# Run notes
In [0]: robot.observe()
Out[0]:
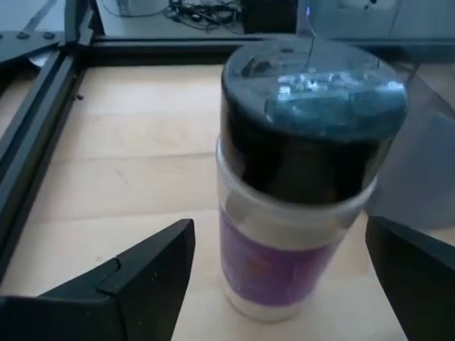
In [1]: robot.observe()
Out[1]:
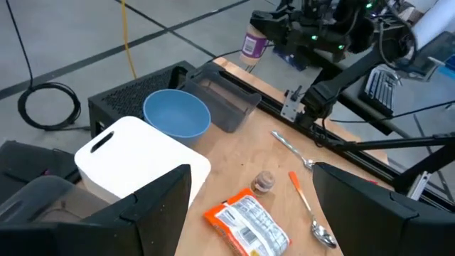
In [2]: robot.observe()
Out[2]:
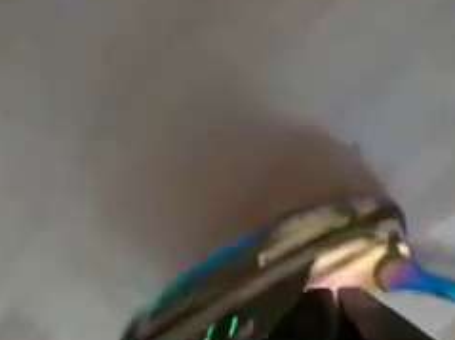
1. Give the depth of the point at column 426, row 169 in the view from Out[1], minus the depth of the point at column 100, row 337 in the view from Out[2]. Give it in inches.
21.8 in
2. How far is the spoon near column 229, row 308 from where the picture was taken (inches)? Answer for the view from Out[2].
about 4.2 in
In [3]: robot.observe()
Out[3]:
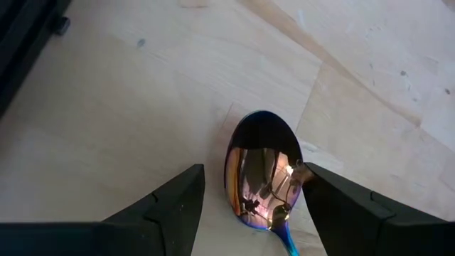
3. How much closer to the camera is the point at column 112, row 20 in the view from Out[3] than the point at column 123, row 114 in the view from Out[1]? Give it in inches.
31.0 in
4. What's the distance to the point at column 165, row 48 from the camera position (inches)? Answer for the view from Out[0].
about 10.8 in
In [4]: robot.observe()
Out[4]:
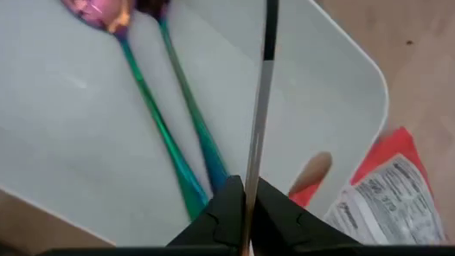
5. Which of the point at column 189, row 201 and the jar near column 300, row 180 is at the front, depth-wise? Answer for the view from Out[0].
the jar near column 300, row 180
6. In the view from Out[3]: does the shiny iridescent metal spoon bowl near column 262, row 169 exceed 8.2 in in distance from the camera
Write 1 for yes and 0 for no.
0
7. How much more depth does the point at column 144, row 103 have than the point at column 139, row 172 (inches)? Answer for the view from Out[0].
about 1.8 in
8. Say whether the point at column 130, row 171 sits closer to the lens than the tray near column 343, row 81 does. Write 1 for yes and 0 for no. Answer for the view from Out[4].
1
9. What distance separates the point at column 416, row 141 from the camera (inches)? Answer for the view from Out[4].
about 9.9 in
